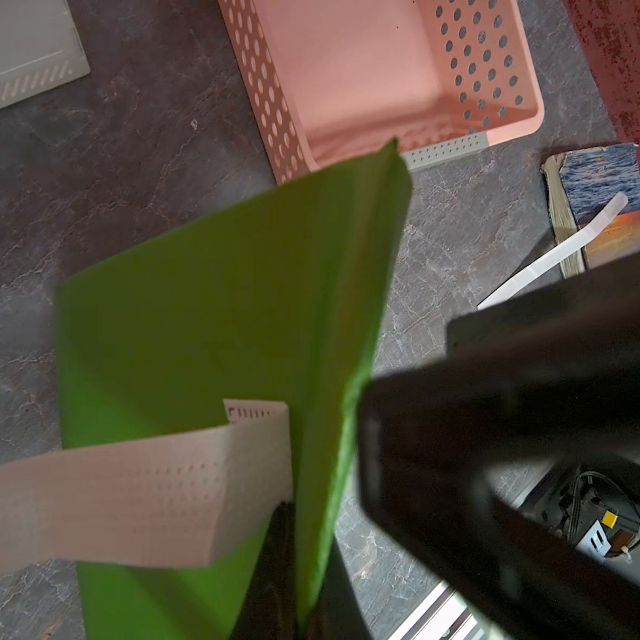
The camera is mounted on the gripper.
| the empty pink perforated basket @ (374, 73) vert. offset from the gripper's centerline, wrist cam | Up 0.13 meters. |
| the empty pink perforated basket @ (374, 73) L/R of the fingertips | Right. |
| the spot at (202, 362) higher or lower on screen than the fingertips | Higher. |
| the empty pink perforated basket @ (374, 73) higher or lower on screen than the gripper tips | Higher. |
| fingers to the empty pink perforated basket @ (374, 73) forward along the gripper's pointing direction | 0.32 meters. |
